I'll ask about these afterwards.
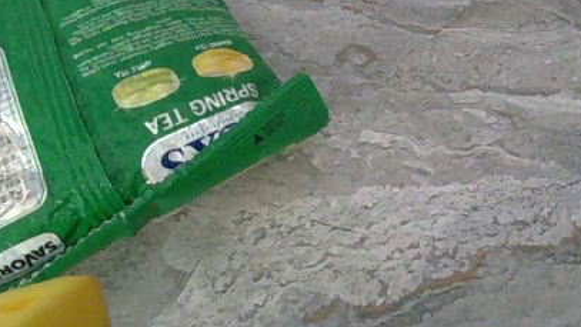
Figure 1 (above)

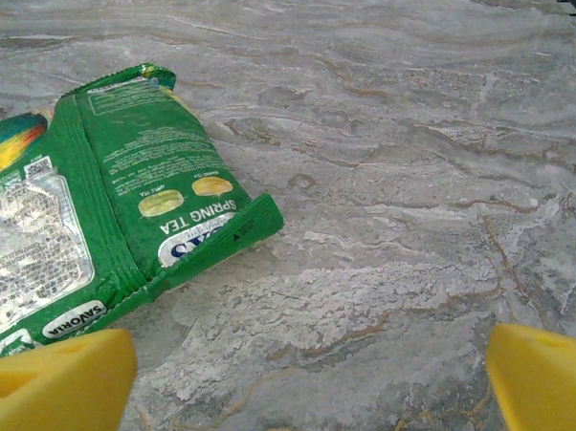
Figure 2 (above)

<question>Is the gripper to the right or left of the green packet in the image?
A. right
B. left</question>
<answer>A. right</answer>
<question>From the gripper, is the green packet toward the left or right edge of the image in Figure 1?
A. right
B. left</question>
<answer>B. left</answer>
